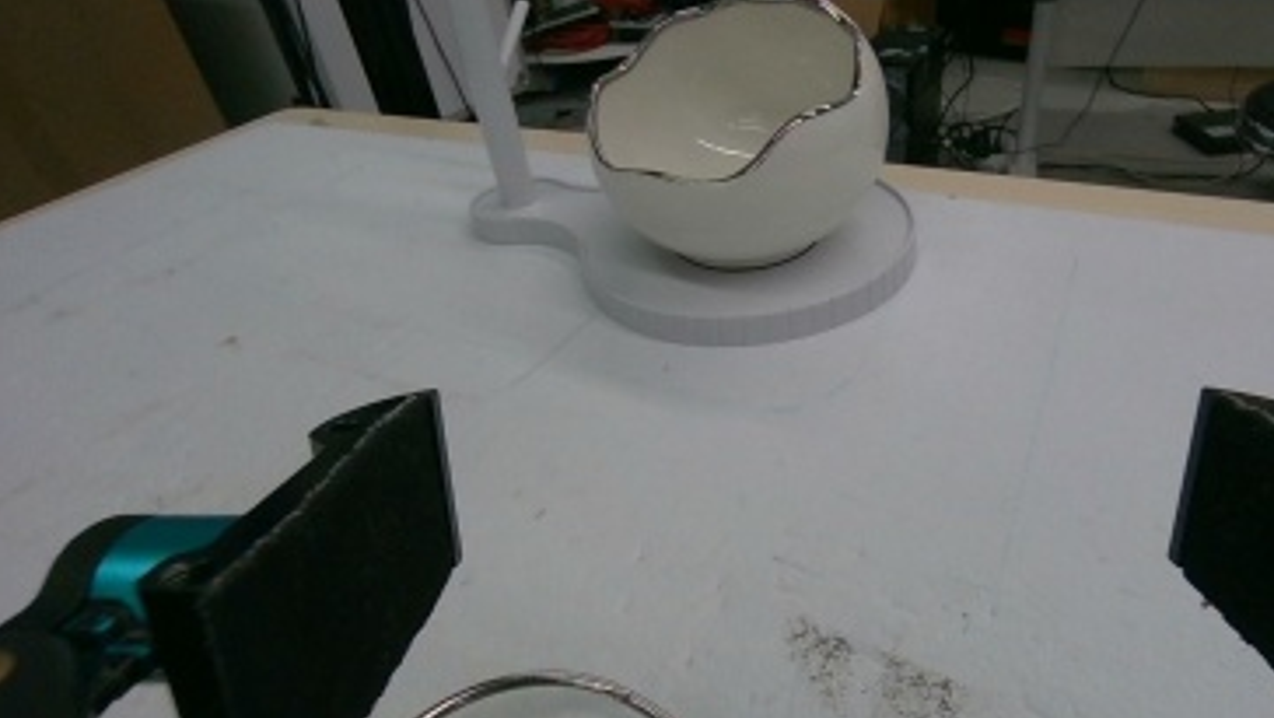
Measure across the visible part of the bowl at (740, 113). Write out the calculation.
True size ≈ 12.3 cm
Edge pixels: (598, 167), (884, 101)
Apparent size = √((884 - 598)² + (167 - 101)²) = 294 px
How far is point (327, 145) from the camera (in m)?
0.59
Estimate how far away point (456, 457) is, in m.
0.29
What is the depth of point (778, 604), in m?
0.23
